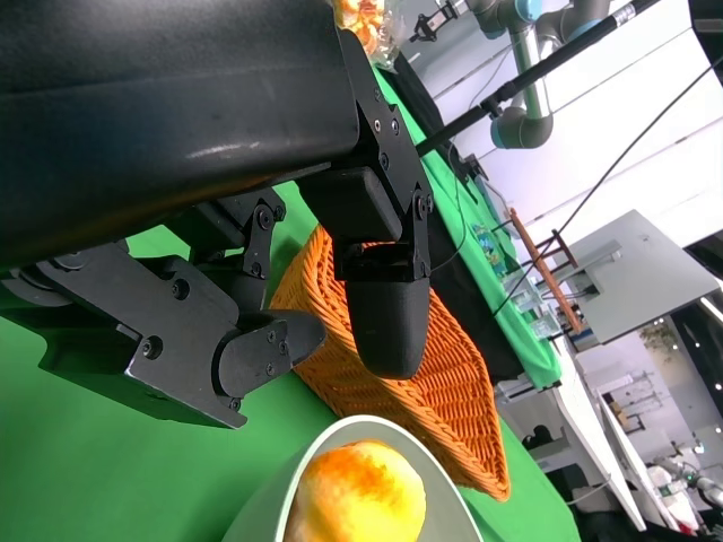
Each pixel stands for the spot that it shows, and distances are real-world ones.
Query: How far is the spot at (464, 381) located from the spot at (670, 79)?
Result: around 185.7 cm
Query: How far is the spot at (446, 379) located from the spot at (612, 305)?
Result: around 110.6 cm
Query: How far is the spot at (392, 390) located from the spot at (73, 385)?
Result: around 20.4 cm
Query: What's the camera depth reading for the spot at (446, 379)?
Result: around 53.1 cm
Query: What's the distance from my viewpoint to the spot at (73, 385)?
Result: around 22.1 cm
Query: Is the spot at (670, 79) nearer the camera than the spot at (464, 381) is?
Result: no
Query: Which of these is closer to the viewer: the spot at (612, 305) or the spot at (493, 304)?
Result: the spot at (493, 304)
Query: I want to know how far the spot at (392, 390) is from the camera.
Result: around 33.3 cm
